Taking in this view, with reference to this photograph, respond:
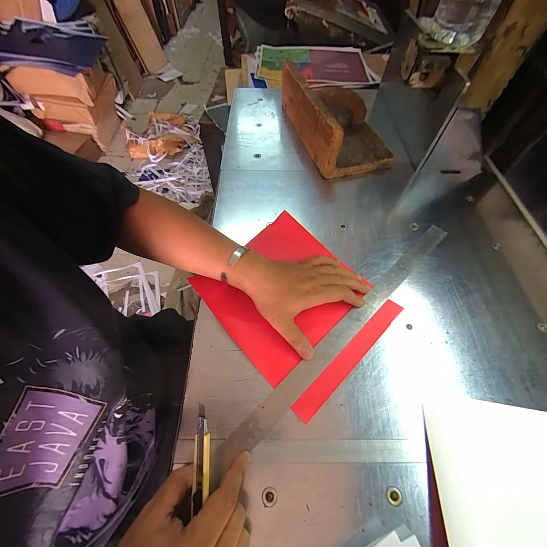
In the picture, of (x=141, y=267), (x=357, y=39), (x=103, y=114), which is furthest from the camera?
(x=103, y=114)

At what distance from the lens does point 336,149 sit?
1.527ft

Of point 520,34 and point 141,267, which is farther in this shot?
point 141,267

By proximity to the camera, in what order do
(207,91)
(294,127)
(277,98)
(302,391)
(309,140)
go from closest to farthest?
(302,391), (309,140), (294,127), (277,98), (207,91)

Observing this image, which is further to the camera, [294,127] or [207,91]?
[207,91]

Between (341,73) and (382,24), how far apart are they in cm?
44.2

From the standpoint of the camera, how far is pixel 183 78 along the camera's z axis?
2.198 m

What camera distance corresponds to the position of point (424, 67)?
41.8cm

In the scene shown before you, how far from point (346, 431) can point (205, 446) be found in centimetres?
16.7

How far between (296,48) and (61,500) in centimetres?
125.4

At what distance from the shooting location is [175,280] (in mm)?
1052

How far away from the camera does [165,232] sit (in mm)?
327

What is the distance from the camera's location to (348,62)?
0.891 meters

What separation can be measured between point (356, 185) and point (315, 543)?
0.554m

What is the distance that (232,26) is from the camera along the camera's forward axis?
1.607 m

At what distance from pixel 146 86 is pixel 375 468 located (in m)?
2.856

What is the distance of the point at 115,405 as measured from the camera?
0.237 metres

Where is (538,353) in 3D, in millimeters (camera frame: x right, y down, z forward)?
(364, 110, 341)

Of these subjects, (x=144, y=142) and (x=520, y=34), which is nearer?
(x=520, y=34)

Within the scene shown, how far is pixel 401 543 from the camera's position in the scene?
0.236 metres

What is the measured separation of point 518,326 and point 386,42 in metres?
1.119

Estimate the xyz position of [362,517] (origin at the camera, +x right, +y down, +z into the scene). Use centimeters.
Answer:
(9.4, 25.7, 26.1)

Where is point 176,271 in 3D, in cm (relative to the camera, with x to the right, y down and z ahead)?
(-41.7, -0.9, 107.2)
